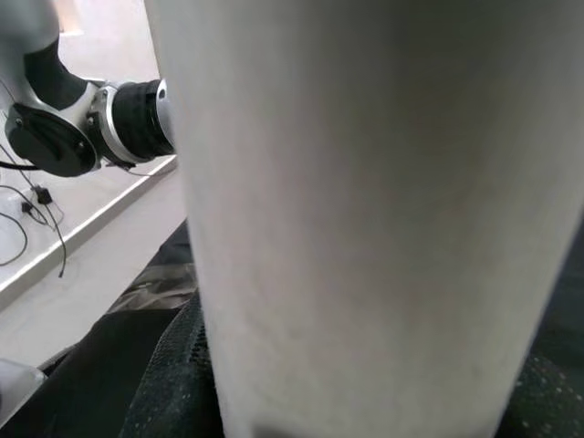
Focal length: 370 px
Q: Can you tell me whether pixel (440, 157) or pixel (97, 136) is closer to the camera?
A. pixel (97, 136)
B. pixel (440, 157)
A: B. pixel (440, 157)
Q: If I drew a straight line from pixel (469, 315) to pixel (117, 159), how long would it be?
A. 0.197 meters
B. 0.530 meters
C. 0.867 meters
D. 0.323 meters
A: D. 0.323 meters
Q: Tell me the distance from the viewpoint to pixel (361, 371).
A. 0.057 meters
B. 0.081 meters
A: A. 0.057 meters
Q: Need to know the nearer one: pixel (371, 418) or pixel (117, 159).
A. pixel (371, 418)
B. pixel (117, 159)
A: A. pixel (371, 418)
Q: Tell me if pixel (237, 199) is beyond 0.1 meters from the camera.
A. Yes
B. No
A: B. No
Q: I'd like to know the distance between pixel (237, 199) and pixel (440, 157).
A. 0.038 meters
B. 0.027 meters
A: B. 0.027 meters
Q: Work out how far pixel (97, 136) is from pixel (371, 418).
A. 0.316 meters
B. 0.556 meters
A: A. 0.316 meters
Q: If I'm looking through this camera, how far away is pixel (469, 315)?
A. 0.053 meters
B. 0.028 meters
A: A. 0.053 meters
